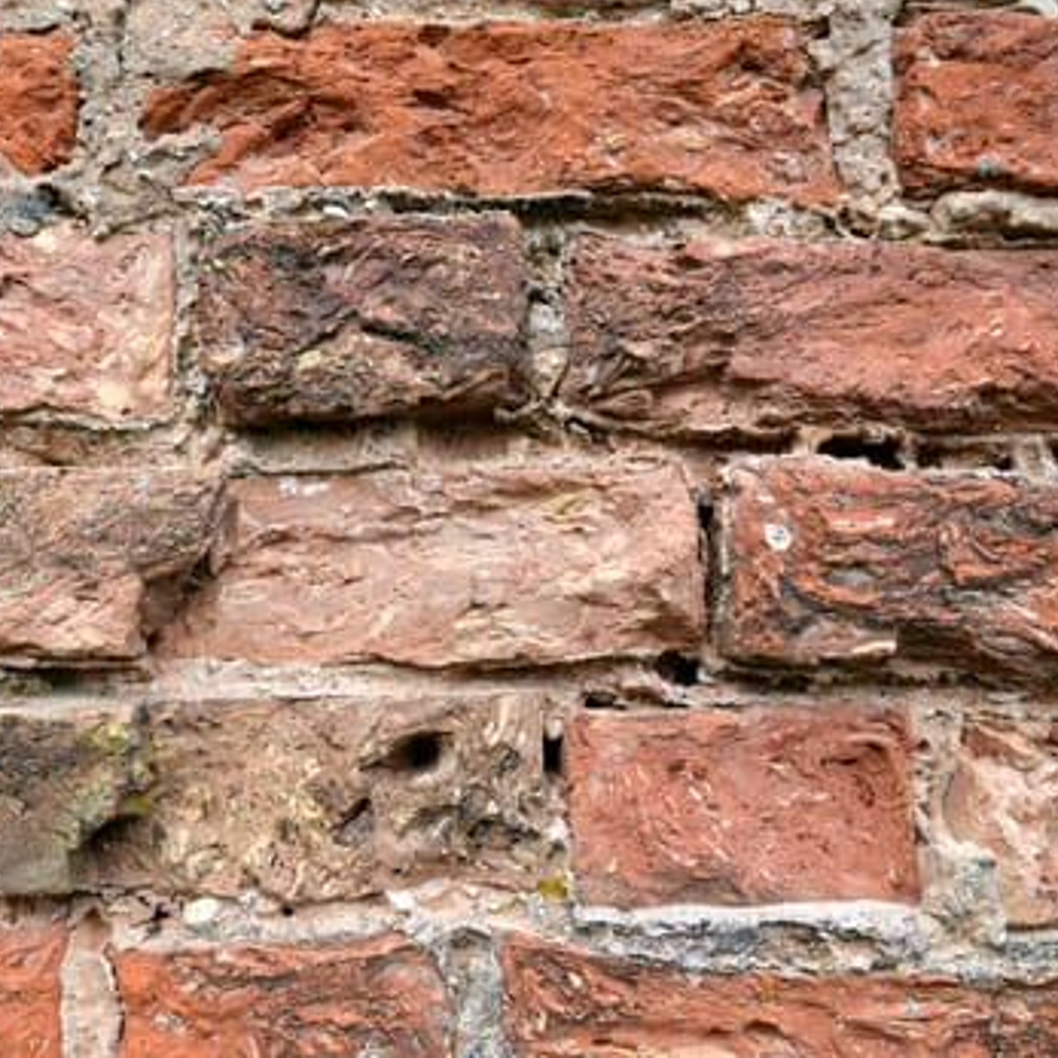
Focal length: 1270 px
At full length, the red brick at (516, 111) measures close to 0.225 meters.
Along the camera's viewing axis, the red brick at (516, 111) is 0.419 meters out.
